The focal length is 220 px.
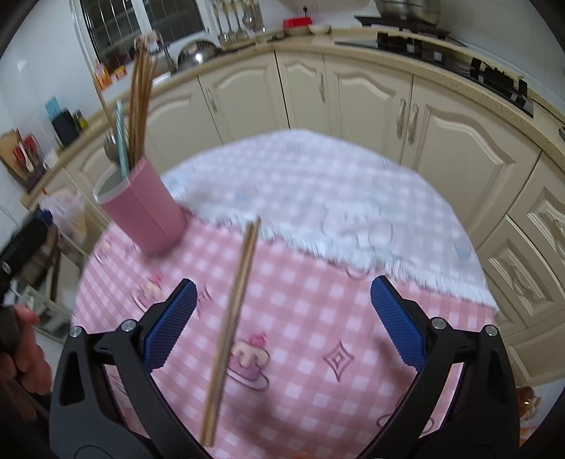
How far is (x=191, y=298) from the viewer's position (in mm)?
101

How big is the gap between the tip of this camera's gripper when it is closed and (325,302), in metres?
0.075

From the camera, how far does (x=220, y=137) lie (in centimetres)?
112.9

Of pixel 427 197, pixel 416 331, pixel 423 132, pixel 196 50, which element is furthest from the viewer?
pixel 196 50

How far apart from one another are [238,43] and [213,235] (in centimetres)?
163.0

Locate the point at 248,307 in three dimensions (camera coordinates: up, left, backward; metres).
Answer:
(-0.084, 0.034, -0.191)

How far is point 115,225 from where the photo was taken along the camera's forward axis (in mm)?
305

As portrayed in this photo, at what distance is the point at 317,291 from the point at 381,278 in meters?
0.096

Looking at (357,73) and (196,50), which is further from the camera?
(196,50)

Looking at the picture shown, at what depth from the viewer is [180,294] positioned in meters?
0.091

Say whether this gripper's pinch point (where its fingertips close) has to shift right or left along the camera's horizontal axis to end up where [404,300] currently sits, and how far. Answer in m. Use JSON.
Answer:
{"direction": "right", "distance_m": 0.054}

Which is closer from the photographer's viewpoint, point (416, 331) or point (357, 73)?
point (416, 331)

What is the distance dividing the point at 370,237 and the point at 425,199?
96mm

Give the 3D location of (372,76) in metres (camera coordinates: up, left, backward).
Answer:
(0.461, -0.288, -0.564)

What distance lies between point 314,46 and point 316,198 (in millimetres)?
791

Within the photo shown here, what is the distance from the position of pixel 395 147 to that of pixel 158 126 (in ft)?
3.482

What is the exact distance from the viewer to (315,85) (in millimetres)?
848

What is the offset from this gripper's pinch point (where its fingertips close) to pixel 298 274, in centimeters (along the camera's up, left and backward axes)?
(-1.8, -1.2, -7.5)

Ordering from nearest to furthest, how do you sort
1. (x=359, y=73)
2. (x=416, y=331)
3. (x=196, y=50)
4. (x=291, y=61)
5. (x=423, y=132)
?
(x=416, y=331) < (x=423, y=132) < (x=359, y=73) < (x=291, y=61) < (x=196, y=50)

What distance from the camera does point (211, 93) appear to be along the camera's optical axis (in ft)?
3.062

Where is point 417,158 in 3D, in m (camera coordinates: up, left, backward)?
(0.191, -0.431, -0.595)

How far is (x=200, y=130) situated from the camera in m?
1.035

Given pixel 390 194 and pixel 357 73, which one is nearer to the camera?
pixel 390 194

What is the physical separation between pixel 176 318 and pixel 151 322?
0.016m

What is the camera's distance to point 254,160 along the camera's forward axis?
12.95 inches

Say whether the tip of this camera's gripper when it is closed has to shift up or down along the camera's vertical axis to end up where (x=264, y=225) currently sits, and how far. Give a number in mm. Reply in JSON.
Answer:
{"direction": "up", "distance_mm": 27}

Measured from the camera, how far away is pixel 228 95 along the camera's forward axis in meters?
0.988
